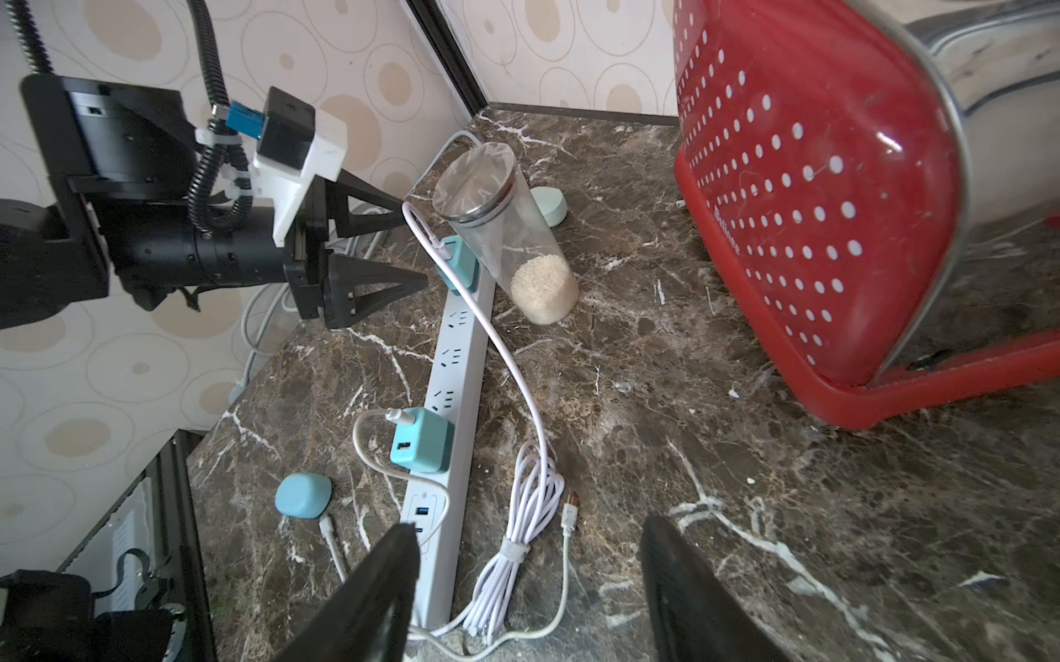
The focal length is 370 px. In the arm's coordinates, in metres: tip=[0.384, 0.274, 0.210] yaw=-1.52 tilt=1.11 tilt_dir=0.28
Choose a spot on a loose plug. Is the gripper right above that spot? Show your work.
Loose plug: at (572, 508)
Spot straight below the gripper: (655, 579)
Gap right in the image: about -0.051 m
Gap up in the image: about 0.042 m
Image right, in the arm's axes = (cos(yaw), sin(yaw)) = (cos(-1.52), sin(-1.52)) = (0.051, -0.999)
Image up, in the arm's axes = (-sin(yaw), cos(yaw)) = (0.999, 0.051)
Move = gap right * image right + gap up * image up = -0.051 * (0.051, -0.999) + 0.042 * (0.999, 0.051) = (0.039, 0.053) m
Target = tip + move = (0.384, 0.274) + (0.039, 0.053) = (0.423, 0.327) m
Length of the move = sqrt(0.039^2 + 0.053^2) = 0.066 m
Lined up (within 0.02 m)? 0.066 >= 0.02, so no
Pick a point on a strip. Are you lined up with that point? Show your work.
Strip: at (454, 354)
Spot straight below the gripper: (655, 579)
Gap right in the image: about -0.157 m
Gap up in the image: about 0.177 m
Image right, in the arm's axes = (cos(yaw), sin(yaw)) = (cos(-1.52), sin(-1.52)) = (0.051, -0.999)
Image up, in the arm's axes = (-sin(yaw), cos(yaw)) = (0.999, 0.051)
Move = gap right * image right + gap up * image up = -0.157 * (0.051, -0.999) + 0.177 * (0.999, 0.051) = (0.169, 0.166) m
Target = tip + move = (0.384, 0.274) + (0.169, 0.166) = (0.553, 0.440) m
Length of the move = sqrt(0.169^2 + 0.166^2) = 0.237 m
Lined up (within 0.02 m)? 0.237 >= 0.02, so no
